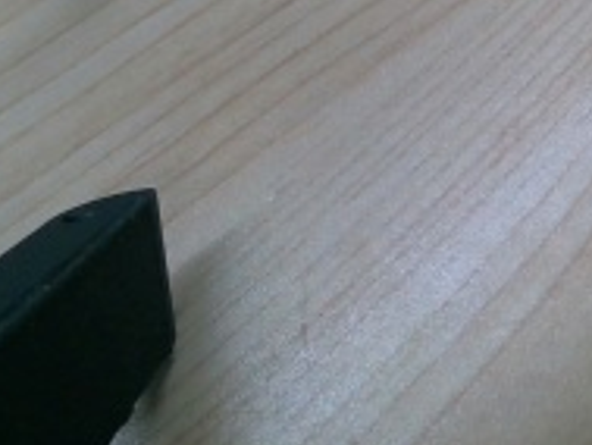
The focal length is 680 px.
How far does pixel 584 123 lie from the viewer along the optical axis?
82 mm

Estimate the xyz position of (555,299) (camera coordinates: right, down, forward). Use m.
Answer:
(0.030, 0.009, 0.075)

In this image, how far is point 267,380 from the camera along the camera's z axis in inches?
3.02

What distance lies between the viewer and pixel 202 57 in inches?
3.74

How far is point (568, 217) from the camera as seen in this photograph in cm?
7.8

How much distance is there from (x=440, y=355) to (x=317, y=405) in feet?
0.046

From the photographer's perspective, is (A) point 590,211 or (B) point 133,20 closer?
(A) point 590,211

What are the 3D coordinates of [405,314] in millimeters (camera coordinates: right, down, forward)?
(13, 10, 77)

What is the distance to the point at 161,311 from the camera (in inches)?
2.81

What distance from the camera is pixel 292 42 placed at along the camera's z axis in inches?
3.69

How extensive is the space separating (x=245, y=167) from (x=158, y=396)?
2.8 centimetres

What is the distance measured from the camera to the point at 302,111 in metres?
0.089

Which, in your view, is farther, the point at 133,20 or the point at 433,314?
the point at 133,20

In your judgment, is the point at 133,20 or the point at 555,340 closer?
the point at 555,340

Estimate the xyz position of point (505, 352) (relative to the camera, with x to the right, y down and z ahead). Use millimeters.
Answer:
(23, 14, 73)

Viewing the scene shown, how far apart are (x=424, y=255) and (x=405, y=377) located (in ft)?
0.046

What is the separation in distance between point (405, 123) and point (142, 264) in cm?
3.7

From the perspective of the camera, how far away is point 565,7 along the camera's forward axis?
0.090 m

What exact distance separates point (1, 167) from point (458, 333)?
2.38 inches

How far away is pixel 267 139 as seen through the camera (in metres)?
0.088

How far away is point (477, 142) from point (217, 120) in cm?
3.4
